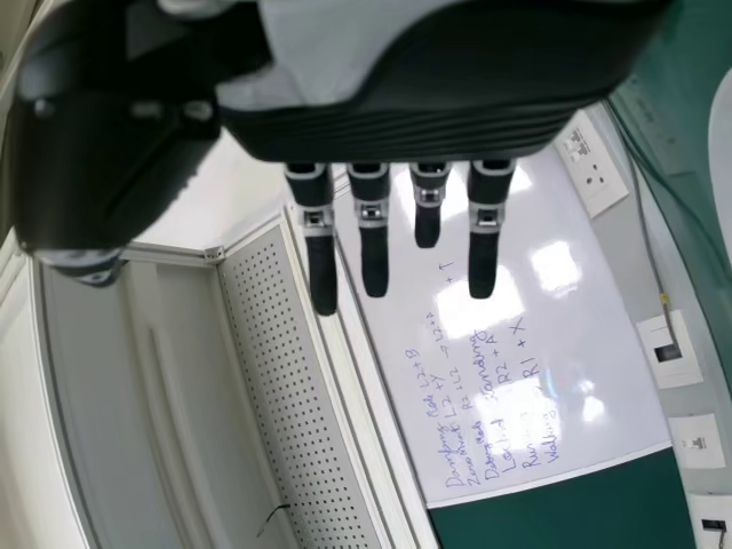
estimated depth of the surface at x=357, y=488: 69.3 cm
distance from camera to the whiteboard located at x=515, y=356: 61.8 cm
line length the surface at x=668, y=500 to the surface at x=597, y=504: 10.5 cm
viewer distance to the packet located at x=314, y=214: no packet visible
